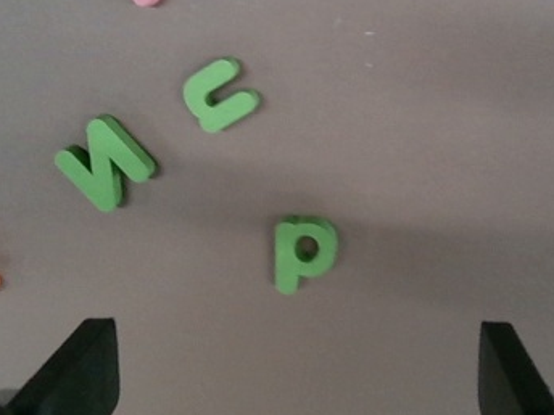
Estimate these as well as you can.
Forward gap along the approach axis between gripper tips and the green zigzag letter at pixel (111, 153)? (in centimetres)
9.0
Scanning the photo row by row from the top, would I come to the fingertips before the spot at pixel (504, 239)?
no
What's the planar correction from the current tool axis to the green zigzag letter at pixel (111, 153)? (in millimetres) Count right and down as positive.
-80, -41
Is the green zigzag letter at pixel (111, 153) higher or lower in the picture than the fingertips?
higher
